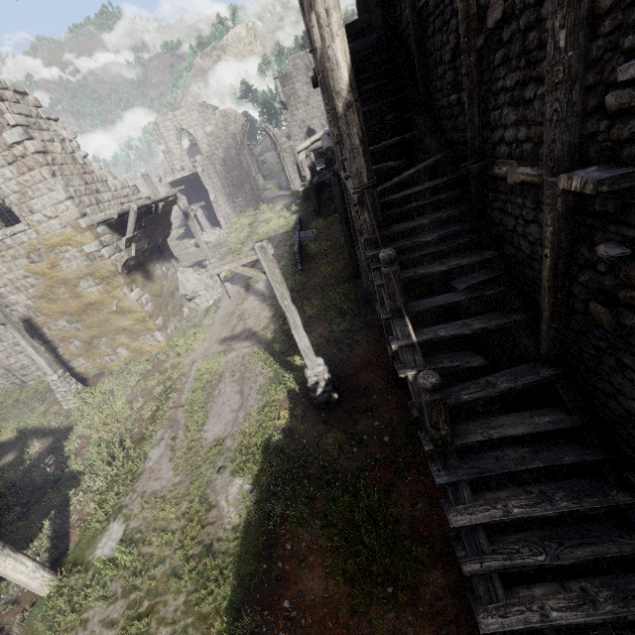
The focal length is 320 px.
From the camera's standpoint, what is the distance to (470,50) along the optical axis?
16.2ft

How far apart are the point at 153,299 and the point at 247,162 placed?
23727mm

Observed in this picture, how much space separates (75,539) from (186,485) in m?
3.31

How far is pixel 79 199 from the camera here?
42.2 feet

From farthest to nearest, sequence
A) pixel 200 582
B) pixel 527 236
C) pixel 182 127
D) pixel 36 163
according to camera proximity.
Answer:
pixel 182 127 → pixel 36 163 → pixel 200 582 → pixel 527 236

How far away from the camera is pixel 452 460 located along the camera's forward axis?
4.75 meters

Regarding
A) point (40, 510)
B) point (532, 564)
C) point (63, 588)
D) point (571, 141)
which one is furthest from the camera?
point (40, 510)

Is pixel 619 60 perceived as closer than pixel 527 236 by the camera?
Yes

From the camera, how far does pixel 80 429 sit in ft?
41.9

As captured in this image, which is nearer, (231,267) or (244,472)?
(231,267)

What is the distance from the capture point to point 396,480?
6621mm

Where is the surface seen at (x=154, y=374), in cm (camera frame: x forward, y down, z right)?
(1360, 244, -699)

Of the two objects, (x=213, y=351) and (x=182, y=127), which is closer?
(x=213, y=351)

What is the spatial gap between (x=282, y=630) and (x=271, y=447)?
3711mm

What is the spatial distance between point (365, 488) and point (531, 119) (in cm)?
691

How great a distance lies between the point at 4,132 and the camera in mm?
11055

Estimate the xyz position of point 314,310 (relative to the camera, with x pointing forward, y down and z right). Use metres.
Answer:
(13.89, -0.33, -0.15)

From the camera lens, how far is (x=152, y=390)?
42.2ft

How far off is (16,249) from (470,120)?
16.6 meters

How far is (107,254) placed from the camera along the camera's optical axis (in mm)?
13352

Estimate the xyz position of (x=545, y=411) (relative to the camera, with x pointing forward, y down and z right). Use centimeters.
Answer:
(471, 139, 338)

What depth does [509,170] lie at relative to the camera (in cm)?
464

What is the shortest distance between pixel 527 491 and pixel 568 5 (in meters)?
5.55
